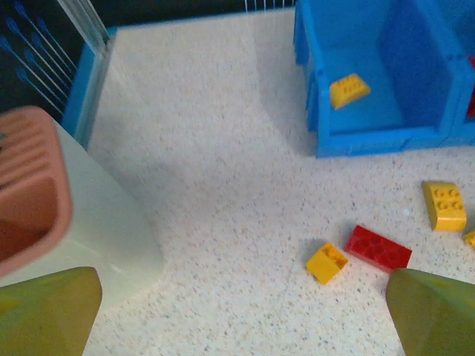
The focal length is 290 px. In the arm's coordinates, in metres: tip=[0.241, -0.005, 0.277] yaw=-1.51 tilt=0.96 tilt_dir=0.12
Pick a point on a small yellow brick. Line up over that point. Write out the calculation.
Small yellow brick: at (326, 262)
Going straight down, the gripper lands at: (261, 315)
Offset right in the image ≈ 0.075 m
Offset up in the image ≈ 0.053 m
Image right, in the arm's axes = (cos(yaw), sin(yaw)) = (cos(-1.51), sin(-1.51)) = (0.061, -0.998)
Image up, in the arm's axes = (-sin(yaw), cos(yaw)) = (0.998, 0.061)
Move = offset right * image right + offset up * image up = 0.075 * (0.061, -0.998) + 0.053 * (0.998, 0.061) = (0.057, -0.072) m
New position = tip + move = (0.241, -0.005) + (0.057, -0.072) = (0.298, -0.077) m
Distance to move = sqrt(0.057^2 + (-0.072)^2) = 0.092 m
Lined up before the move (within 0.02 m)? 0.092 >= 0.02, so no
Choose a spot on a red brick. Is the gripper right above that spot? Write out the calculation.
Red brick: at (378, 248)
Going straight down, the gripper lands at: (261, 315)
Offset right in the image ≈ 0.135 m
Offset up in the image ≈ 0.068 m
Image right, in the arm's axes = (cos(yaw), sin(yaw)) = (cos(-1.51), sin(-1.51)) = (0.061, -0.998)
Image up, in the arm's axes = (-sin(yaw), cos(yaw)) = (0.998, 0.061)
Move = offset right * image right + offset up * image up = 0.135 * (0.061, -0.998) + 0.068 * (0.998, 0.061) = (0.076, -0.131) m
New position = tip + move = (0.241, -0.005) + (0.076, -0.131) = (0.317, -0.136) m
Distance to move = sqrt(0.076^2 + (-0.131)^2) = 0.151 m
Lined up (within 0.02 m)? 0.151 >= 0.02, so no
